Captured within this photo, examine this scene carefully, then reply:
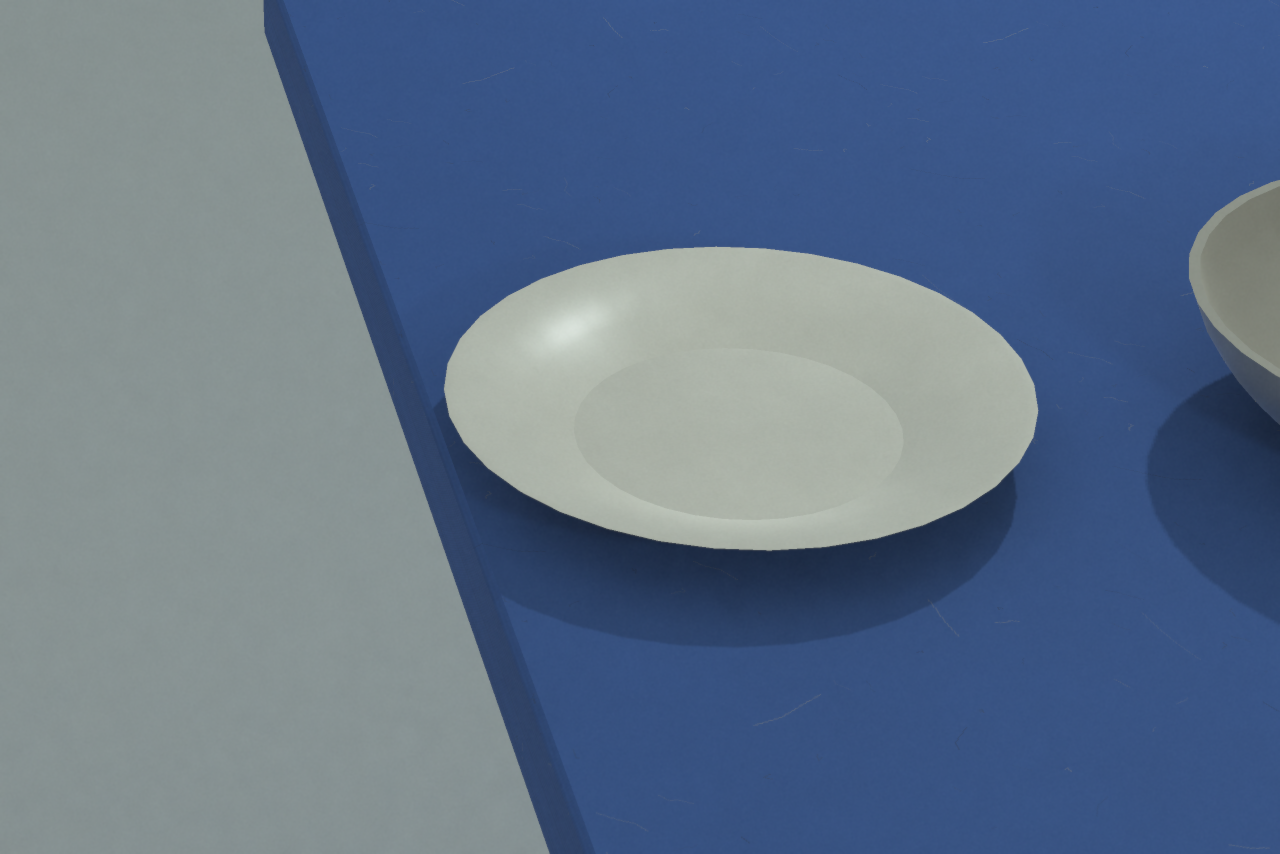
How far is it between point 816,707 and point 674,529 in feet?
0.208

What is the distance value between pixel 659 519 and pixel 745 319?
0.364ft

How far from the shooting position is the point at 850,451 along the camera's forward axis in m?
0.861

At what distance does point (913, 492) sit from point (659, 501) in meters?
0.064

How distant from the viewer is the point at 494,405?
85.7 cm

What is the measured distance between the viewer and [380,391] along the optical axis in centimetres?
211.7

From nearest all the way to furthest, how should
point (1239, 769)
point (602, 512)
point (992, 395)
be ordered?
point (1239, 769) → point (602, 512) → point (992, 395)

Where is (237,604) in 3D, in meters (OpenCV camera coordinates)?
(-0.232, 0.102, 1.908)

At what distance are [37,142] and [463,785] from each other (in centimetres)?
82.6

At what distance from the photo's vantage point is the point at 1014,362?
34.51 inches

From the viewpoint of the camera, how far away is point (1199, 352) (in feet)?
3.015

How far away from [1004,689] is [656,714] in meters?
0.083

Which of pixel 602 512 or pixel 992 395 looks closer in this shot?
pixel 602 512

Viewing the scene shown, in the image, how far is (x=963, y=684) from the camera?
30.73 inches

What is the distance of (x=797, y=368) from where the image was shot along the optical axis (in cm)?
89.7

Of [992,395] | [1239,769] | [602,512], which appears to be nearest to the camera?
[1239,769]

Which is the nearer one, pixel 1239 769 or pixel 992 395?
pixel 1239 769

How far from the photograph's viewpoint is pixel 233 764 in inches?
70.01

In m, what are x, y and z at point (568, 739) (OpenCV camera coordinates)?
(-0.016, 0.072, 0.758)

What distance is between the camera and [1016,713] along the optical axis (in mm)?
771

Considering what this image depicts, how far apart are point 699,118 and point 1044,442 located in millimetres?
209

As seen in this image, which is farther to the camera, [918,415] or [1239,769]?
[918,415]

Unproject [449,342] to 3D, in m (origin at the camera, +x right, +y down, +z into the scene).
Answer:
(-0.052, -0.023, 0.912)
